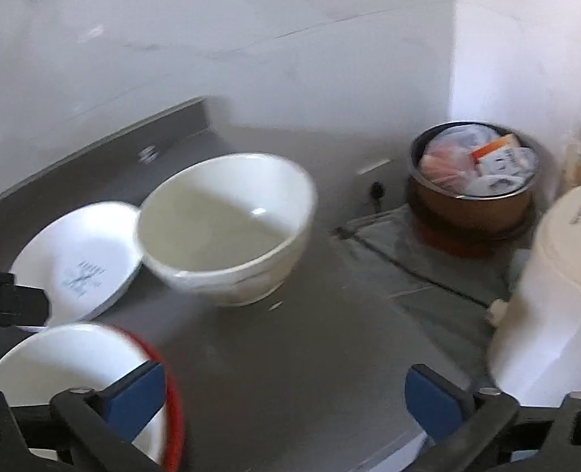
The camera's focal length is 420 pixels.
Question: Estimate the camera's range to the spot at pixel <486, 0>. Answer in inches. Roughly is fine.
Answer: 25 inches

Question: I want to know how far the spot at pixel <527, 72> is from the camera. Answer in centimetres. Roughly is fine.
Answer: 63 centimetres

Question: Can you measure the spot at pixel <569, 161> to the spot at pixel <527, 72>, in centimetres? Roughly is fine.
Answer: 22 centimetres

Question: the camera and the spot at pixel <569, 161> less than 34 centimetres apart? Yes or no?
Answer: No

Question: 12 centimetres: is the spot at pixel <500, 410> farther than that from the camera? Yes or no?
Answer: No

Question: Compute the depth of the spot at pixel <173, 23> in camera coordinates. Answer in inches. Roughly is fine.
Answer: 19 inches

